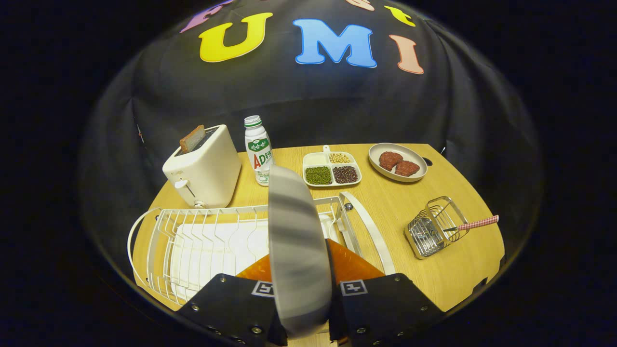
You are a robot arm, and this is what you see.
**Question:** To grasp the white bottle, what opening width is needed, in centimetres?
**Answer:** 5.4

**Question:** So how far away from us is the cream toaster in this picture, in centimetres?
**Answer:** 24.3

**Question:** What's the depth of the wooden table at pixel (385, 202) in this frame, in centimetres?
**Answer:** 33.3

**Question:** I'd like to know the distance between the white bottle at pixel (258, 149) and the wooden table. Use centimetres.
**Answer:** 31.1

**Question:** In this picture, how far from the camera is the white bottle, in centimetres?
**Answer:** 31.1

